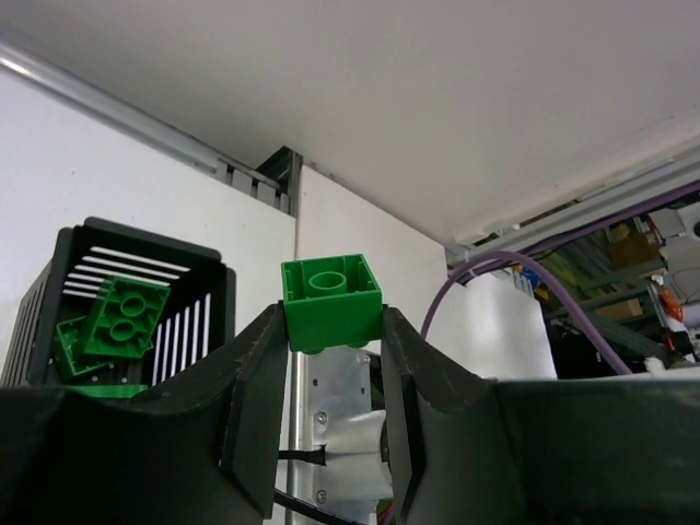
Edge to edge, the green brick at <331, 292> spans 3.1cm.
Between the green brick at <331, 292> and the black basket at <95, 251>, the nearer to the camera turns out to be the green brick.
